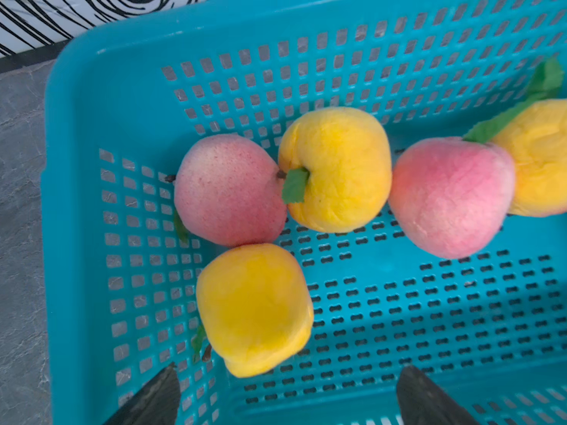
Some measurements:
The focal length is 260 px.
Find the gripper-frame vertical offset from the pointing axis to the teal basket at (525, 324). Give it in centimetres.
Down by 6.0 cm.

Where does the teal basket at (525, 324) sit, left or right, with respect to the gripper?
Right.

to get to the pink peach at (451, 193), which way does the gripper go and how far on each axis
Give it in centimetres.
Right by 9.1 cm, up by 4.2 cm and forward by 7.4 cm.

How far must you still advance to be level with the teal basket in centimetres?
8.3 cm.

